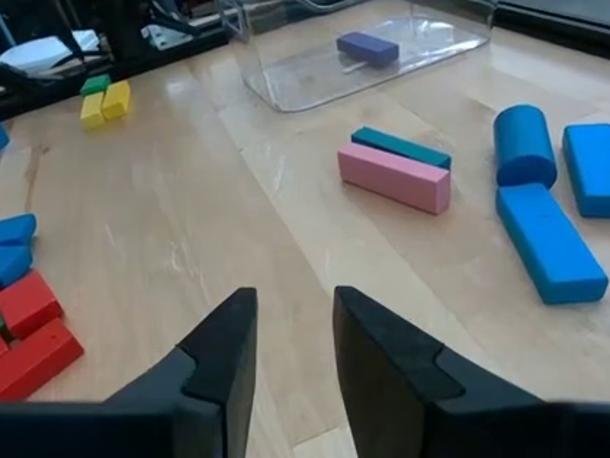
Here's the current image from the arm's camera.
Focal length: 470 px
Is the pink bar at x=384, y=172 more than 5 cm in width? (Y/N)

N

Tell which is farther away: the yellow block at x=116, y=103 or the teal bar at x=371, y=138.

the yellow block

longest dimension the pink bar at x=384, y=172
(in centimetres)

7.5 cm

